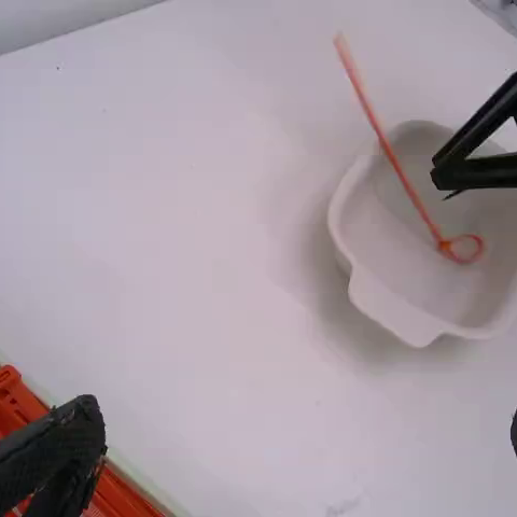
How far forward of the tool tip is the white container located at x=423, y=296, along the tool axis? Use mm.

The white container located at x=423, y=296: 195 millimeters.

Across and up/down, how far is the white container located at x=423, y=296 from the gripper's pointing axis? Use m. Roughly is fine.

Shift 0.08 meters right and 0.08 meters down.

